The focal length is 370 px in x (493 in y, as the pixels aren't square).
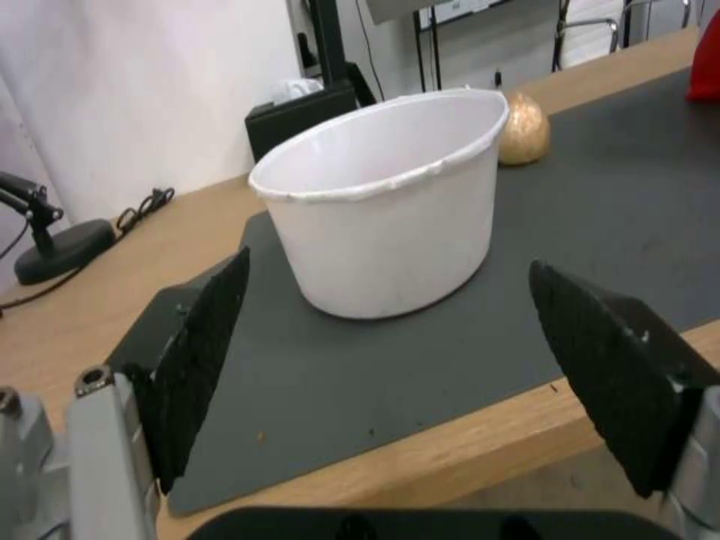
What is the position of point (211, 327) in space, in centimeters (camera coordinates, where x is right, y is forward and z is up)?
(-4.0, 9.9, -1.2)

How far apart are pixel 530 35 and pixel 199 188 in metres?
3.130

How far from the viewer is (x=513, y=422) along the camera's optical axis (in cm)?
19.9

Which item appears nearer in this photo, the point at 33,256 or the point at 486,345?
the point at 486,345

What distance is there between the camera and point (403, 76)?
2934 mm

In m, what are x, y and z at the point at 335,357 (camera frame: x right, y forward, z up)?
(-0.017, 0.271, -0.049)

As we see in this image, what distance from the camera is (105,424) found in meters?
0.065

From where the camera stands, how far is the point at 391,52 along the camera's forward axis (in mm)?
2860

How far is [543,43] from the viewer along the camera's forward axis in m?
3.042

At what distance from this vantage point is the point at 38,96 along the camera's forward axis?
0.693 meters

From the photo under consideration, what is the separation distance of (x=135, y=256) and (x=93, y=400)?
570mm

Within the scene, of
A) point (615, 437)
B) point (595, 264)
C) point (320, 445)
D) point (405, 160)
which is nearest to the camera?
point (615, 437)

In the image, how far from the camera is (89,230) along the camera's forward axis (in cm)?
62.8

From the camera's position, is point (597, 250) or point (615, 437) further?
point (597, 250)

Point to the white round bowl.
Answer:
(390,202)

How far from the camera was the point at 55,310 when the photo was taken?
47.0 cm

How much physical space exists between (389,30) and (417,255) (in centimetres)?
288.7

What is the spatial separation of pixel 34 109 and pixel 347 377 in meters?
0.816
